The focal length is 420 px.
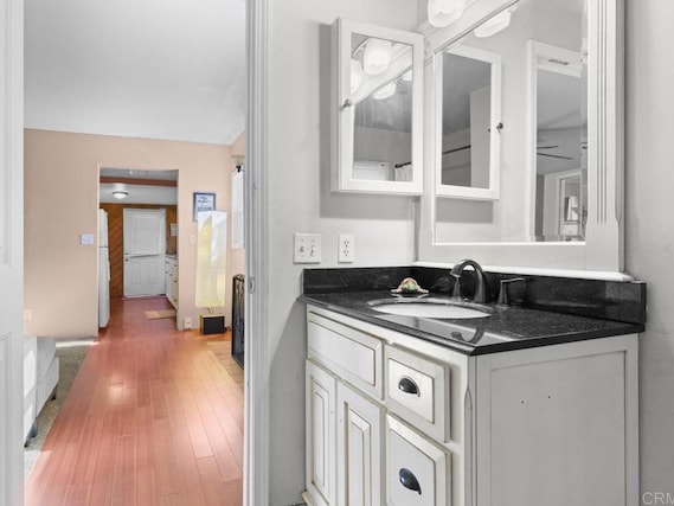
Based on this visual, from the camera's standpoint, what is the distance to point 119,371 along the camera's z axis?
364 centimetres

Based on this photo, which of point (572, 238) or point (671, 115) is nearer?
point (671, 115)

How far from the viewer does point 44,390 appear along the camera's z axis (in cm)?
260

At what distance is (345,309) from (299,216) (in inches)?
20.8

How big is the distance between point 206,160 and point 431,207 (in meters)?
4.33

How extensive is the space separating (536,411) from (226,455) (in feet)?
5.87

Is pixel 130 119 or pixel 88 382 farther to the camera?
pixel 130 119

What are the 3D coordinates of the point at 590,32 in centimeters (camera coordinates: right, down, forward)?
(70, -61, 120)

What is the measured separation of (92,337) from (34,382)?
9.20 feet

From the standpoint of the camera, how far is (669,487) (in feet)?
3.47

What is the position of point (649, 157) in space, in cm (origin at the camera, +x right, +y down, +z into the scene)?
(79, -24, 110)

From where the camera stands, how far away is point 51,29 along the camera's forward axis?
2.61m

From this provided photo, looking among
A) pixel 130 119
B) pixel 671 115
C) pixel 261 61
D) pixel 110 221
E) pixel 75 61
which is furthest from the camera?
pixel 110 221

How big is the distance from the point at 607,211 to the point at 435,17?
110 centimetres

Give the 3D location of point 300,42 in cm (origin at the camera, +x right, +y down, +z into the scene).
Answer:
(-15, -85, 169)

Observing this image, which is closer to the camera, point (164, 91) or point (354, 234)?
point (354, 234)

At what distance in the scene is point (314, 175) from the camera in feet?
5.67

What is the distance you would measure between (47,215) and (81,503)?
3.99 metres

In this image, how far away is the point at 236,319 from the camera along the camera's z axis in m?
3.97

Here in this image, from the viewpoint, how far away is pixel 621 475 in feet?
3.51

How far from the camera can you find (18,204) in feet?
3.82

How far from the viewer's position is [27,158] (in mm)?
4649

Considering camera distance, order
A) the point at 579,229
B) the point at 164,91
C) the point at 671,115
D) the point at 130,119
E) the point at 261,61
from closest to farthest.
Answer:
the point at 671,115 < the point at 579,229 < the point at 261,61 < the point at 164,91 < the point at 130,119
